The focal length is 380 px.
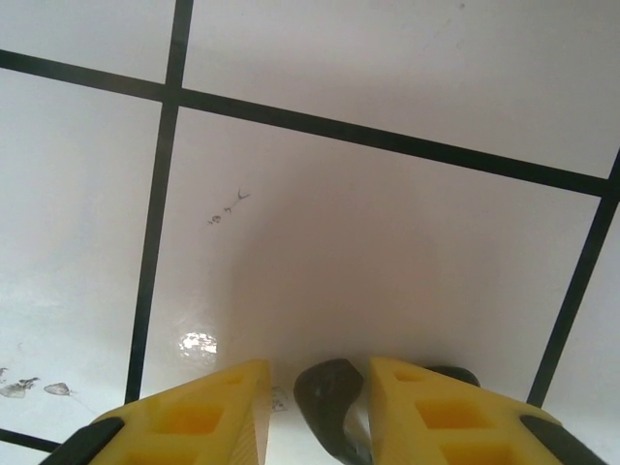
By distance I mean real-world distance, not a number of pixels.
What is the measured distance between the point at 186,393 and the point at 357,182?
0.056 metres

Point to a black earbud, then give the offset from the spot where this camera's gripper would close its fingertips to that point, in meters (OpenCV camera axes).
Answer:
(329, 402), offset (0.003, 0.005, -0.002)

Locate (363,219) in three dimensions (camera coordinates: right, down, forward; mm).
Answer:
(12, -4, 87)

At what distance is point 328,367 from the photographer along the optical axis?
93mm

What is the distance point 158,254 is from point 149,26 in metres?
0.051

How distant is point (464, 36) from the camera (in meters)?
0.079

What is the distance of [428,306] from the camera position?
0.090 metres

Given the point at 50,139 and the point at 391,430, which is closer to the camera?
the point at 391,430

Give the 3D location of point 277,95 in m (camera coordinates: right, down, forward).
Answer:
(-0.007, -0.031, 0.084)

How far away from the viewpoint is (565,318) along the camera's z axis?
8.8cm

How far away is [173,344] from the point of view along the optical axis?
0.097 metres

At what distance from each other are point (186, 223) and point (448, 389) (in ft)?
0.220

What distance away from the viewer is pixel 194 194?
0.090 m

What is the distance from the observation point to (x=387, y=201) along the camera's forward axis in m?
0.086

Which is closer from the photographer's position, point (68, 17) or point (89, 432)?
point (89, 432)

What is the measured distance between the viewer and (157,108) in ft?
0.284

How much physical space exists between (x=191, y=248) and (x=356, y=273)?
40 millimetres

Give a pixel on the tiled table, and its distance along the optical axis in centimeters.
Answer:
[387,223], 8.7 centimeters
